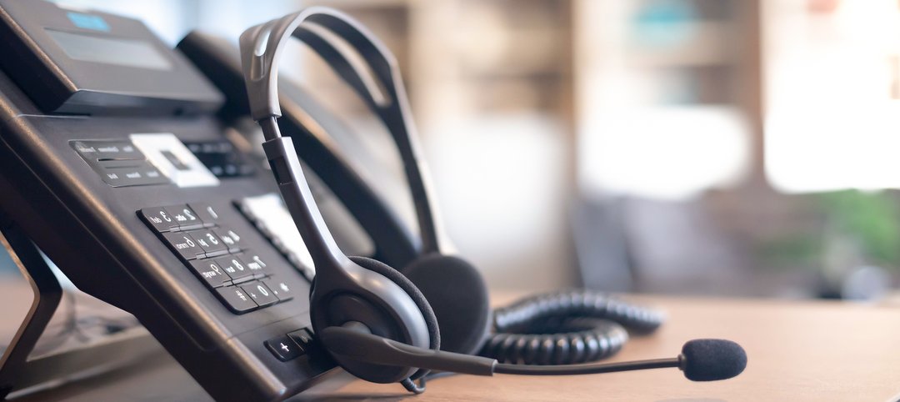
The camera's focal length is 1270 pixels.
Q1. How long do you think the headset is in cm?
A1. 26.9

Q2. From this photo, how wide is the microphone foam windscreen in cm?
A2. 1.9

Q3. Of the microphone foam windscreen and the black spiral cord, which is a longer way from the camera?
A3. black spiral cord

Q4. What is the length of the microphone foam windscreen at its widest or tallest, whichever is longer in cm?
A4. 2.9

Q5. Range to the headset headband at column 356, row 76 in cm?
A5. 75.2

